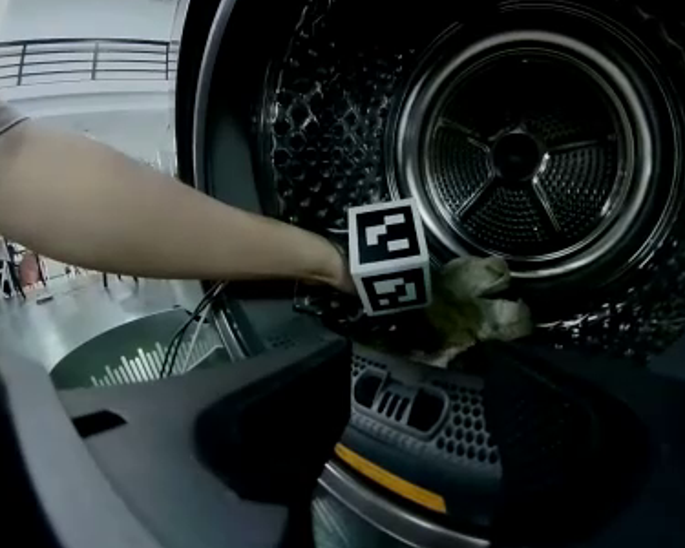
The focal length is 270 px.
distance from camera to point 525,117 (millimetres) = 364
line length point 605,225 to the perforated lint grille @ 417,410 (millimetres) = 444
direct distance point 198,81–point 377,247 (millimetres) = 228
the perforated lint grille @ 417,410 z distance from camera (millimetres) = 176
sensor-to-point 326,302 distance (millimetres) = 314
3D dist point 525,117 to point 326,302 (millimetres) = 460
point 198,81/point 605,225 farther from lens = point 605,225
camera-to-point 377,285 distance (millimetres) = 230
